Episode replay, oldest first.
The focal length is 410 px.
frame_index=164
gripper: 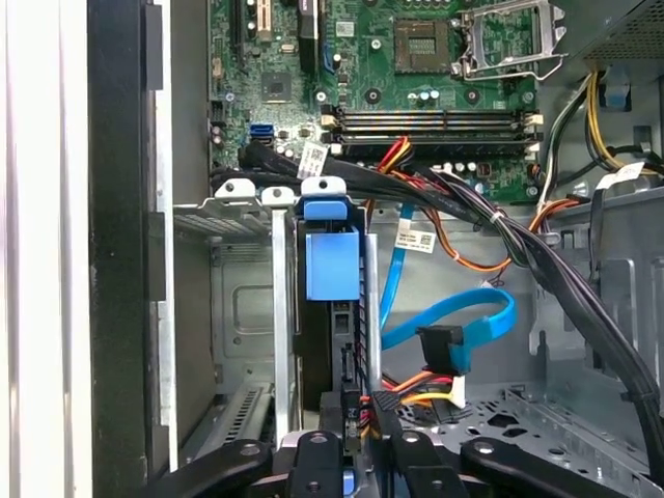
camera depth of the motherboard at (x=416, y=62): 0.308 meters
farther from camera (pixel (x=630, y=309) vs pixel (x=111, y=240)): pixel (x=630, y=309)
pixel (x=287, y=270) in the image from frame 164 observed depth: 0.166 meters
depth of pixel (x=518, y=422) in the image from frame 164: 0.269 meters
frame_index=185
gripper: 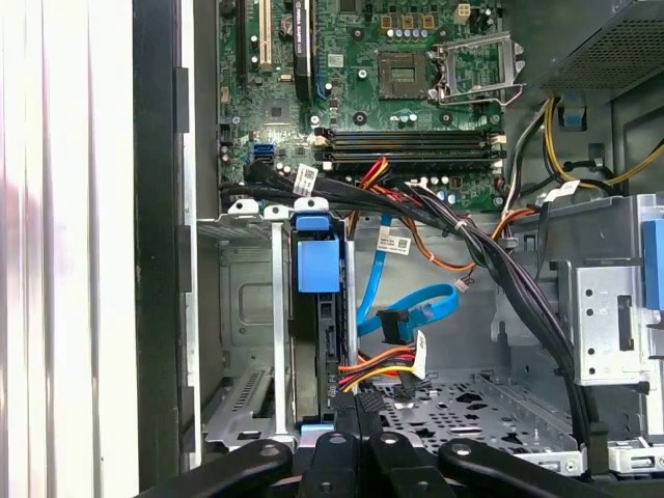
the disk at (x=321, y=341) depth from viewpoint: 0.213 meters
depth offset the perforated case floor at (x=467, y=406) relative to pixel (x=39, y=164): -0.057 meters
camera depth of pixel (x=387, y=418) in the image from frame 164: 0.131 meters
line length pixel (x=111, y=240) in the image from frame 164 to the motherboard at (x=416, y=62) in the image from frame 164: 0.259 meters
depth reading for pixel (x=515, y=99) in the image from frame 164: 0.312 meters
